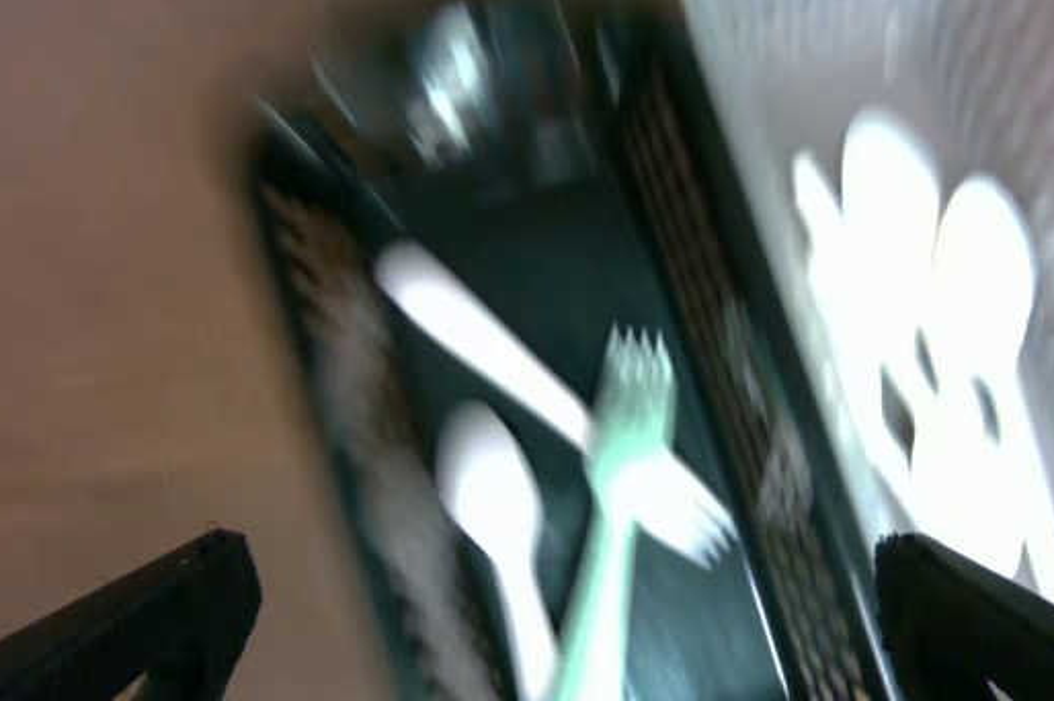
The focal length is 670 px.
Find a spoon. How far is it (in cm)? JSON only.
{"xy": [495, 501], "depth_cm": 24.4}
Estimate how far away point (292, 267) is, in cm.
19.4
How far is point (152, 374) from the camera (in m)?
0.259
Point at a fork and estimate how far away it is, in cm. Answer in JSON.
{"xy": [620, 484], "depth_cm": 25.3}
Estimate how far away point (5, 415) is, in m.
0.257
